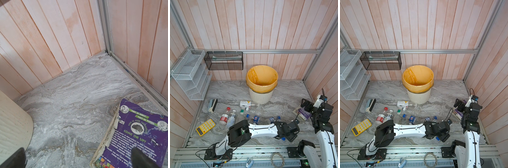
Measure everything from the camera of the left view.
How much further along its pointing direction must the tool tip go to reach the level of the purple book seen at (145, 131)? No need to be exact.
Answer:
5 in
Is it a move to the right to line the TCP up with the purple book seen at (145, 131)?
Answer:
yes
